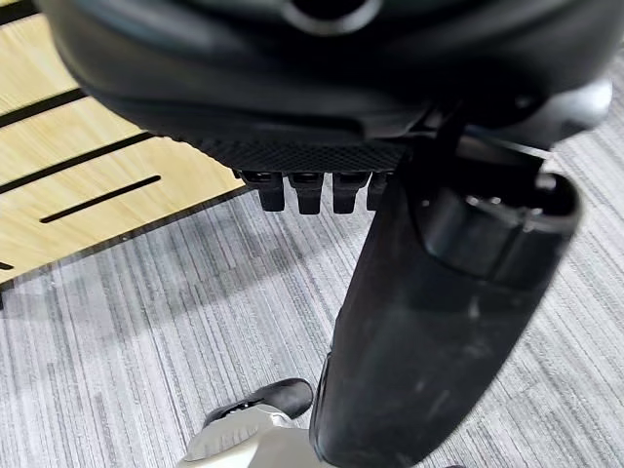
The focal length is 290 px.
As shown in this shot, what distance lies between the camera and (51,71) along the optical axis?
0.970 ft

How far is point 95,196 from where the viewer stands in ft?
1.522

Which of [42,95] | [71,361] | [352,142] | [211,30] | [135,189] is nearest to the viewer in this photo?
[211,30]

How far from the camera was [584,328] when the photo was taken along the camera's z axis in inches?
23.93

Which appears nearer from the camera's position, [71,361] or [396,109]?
[396,109]

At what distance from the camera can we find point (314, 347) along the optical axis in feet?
1.929

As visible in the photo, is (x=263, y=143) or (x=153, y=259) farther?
(x=153, y=259)

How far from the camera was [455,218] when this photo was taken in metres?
0.050

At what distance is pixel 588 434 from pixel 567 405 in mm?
58

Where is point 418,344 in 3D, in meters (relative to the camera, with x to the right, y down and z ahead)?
(0.019, 0.020, 0.061)

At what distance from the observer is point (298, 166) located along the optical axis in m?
0.080

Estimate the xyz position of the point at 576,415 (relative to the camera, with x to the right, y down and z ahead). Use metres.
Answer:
(0.476, 0.320, 0.554)

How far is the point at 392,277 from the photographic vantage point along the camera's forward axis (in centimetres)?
6.1

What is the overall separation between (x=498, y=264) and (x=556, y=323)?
2.411 ft

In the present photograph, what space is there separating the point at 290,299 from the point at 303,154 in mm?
565

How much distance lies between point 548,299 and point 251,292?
63.0 centimetres

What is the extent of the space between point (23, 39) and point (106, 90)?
36.1 centimetres

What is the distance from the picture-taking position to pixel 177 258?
2.118ft

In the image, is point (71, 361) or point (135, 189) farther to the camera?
point (71, 361)

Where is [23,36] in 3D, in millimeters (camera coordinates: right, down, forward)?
(-276, -193, 260)

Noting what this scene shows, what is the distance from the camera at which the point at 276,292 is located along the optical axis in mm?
623

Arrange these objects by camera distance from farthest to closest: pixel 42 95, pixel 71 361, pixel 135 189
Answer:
1. pixel 71 361
2. pixel 135 189
3. pixel 42 95

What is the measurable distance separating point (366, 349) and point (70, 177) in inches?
20.41
